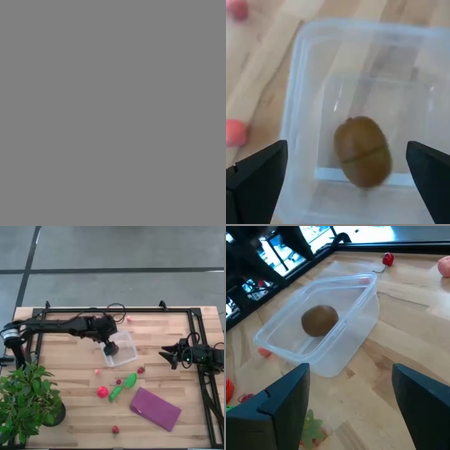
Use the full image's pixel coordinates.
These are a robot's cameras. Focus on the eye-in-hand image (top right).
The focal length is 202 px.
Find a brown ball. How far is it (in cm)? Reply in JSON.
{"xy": [362, 151], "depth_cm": 17.1}
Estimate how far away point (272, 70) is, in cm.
23.7
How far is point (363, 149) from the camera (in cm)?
17.2
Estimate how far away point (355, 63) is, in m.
0.239
